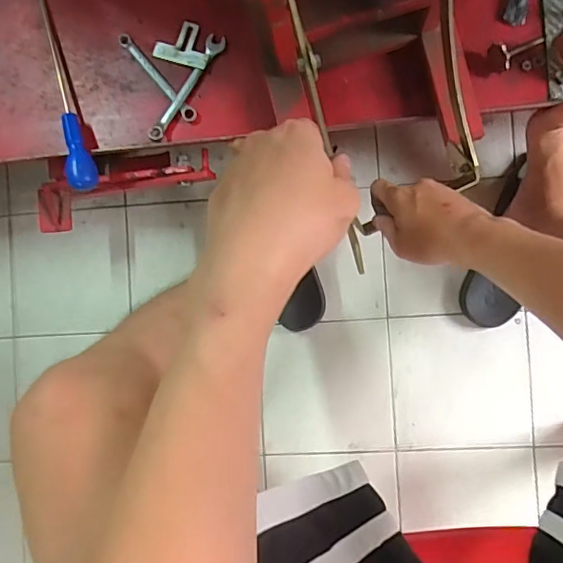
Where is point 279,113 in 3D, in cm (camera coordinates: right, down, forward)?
(-0.2, -18.9, 57.2)

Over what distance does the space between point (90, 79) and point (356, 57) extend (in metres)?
0.32

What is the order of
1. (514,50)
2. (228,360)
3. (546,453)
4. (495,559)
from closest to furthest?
(228,360) < (495,559) < (514,50) < (546,453)

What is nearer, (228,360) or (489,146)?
(228,360)

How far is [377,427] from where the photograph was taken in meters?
0.76

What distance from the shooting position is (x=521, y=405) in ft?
2.45

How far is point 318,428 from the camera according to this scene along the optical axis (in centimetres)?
77.5

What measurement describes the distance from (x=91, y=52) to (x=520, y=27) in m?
0.49

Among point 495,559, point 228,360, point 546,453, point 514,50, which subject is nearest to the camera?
point 228,360

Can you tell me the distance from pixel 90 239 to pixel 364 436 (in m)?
0.52

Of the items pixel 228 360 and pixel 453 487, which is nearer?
pixel 228 360

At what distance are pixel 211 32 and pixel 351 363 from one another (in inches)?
19.19

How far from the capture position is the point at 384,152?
0.76 m

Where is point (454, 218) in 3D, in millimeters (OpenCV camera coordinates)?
(137, -50, 405)

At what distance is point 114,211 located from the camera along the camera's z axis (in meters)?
0.80

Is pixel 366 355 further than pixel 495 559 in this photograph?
Yes

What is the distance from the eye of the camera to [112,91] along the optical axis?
24.24 inches

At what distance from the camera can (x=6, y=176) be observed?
0.81 meters

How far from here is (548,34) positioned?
1.856 feet

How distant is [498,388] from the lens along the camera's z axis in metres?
0.75

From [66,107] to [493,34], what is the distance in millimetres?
496

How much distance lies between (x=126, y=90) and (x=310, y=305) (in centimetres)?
37.4

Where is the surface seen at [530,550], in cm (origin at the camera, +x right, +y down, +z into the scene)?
(18.4, 20.0, 37.9)
